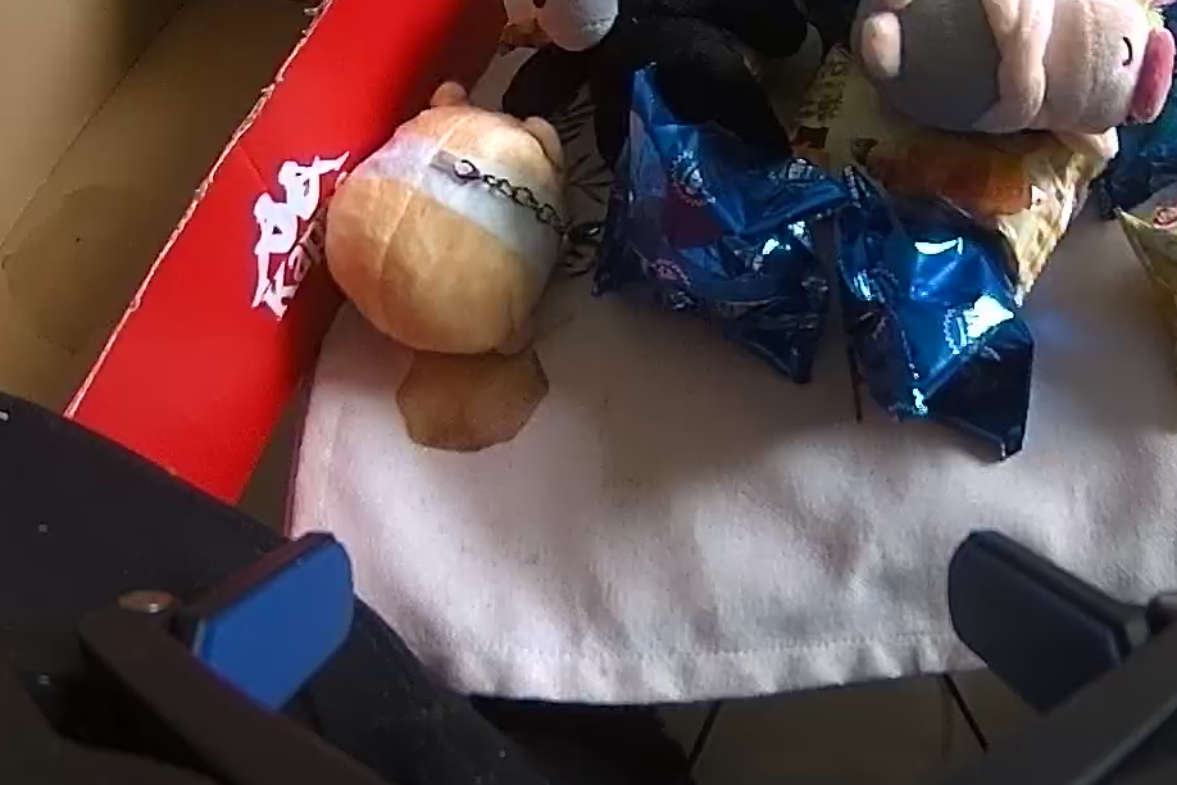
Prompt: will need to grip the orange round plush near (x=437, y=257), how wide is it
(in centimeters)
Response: 8.4

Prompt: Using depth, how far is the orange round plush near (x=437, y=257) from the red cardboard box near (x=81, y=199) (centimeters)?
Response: 25.2

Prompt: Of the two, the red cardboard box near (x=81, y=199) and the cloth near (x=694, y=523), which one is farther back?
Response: red cardboard box

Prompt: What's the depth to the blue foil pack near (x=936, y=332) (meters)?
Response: 0.272

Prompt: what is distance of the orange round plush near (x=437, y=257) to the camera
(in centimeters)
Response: 32.1

